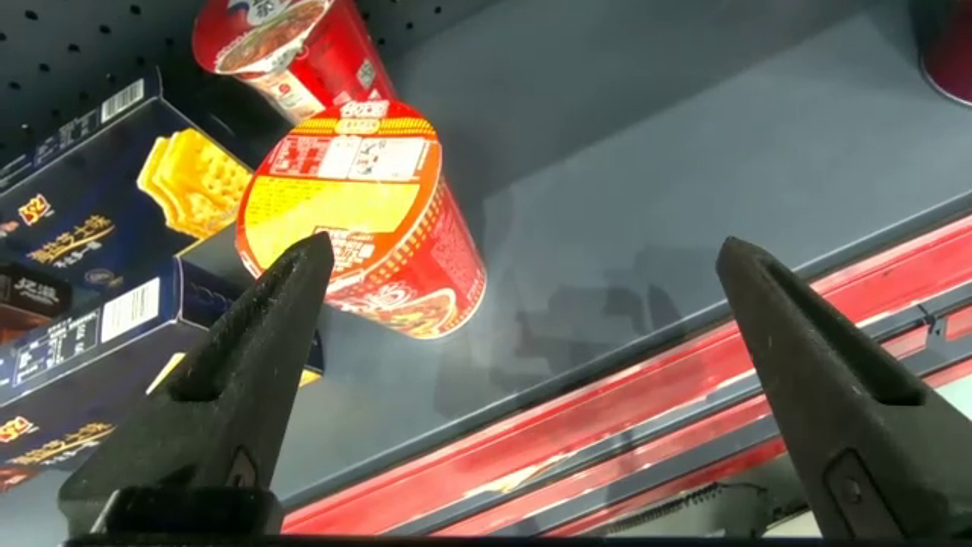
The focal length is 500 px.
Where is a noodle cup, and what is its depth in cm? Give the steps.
Location: (350, 183)
Edge pixels: (339, 307), (415, 111)
Apparent span = sqrt((415 - 339)^2 + (307 - 111)^2) = 210 px
Real span ≈ 8.8 cm
Distance = focal length * real span / apparent span = 500 * 8.8 / 210 = 21.0 cm
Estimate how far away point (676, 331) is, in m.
0.245
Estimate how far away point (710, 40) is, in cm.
30.7
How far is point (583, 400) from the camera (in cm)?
25.1
